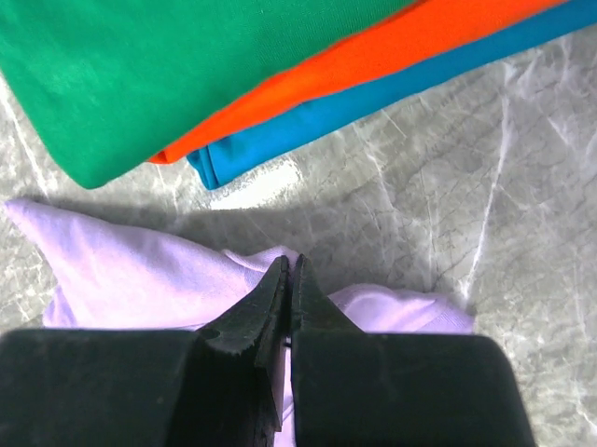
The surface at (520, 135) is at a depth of 179 mm.
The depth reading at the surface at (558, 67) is 168 mm.
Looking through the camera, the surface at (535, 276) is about 196 mm away.
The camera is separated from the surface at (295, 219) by 218 mm.
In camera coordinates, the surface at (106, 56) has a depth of 135 mm.
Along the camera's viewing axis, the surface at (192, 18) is 125 mm out.
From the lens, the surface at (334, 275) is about 222 mm away.
